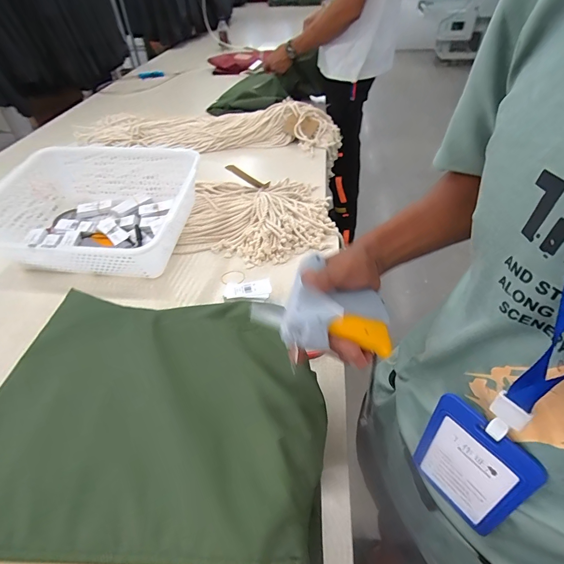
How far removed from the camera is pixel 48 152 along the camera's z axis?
0.797 meters

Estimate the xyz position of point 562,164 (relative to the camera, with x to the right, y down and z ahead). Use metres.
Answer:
(0.136, -0.057, 0.164)

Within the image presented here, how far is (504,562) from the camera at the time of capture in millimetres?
257

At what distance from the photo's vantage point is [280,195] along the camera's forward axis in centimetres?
84.0

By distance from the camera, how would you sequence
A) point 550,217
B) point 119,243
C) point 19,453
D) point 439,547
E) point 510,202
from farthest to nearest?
1. point 119,243
2. point 439,547
3. point 19,453
4. point 510,202
5. point 550,217

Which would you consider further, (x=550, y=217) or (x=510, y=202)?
(x=510, y=202)

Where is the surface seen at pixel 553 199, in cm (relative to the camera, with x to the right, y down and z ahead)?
(13.4, -4.1, 16.8)

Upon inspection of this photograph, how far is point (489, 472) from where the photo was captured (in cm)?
22.8

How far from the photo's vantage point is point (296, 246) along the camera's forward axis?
757 mm

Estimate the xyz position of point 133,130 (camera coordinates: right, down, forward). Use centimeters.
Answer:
(-52.8, -54.0, 120.5)

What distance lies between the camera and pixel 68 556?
25.0cm

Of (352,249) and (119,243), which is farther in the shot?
(119,243)

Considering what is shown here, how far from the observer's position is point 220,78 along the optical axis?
2.021 metres

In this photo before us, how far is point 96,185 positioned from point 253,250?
0.466m

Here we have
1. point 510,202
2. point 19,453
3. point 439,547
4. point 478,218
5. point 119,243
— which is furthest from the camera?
point 119,243

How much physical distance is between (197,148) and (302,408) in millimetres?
1056

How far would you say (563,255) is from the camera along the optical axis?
167 millimetres

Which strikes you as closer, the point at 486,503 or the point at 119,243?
the point at 486,503

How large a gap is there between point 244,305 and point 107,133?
1117 mm

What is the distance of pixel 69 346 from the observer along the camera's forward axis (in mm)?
400

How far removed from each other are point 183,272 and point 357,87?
1033 mm

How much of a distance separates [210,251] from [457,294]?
1.830 ft

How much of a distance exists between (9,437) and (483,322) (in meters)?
0.419
